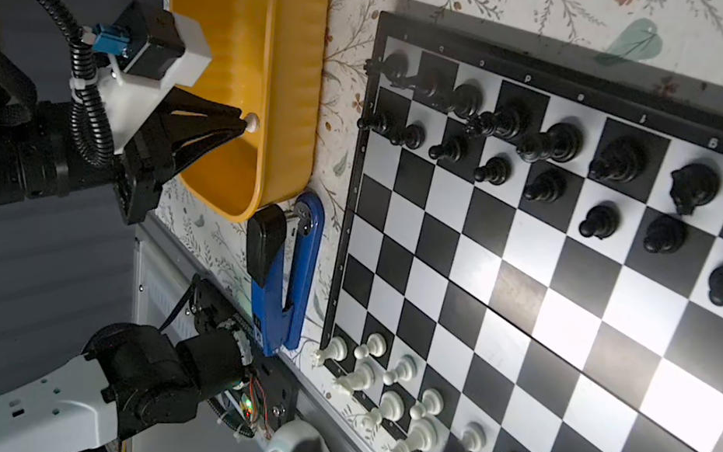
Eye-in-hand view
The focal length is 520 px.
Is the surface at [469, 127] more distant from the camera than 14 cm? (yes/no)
Yes
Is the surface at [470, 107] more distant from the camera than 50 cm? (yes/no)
No
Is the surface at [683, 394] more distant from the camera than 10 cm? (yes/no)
Yes
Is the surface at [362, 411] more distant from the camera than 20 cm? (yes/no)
Yes
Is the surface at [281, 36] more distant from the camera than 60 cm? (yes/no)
No
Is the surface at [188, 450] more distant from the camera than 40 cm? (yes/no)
Yes
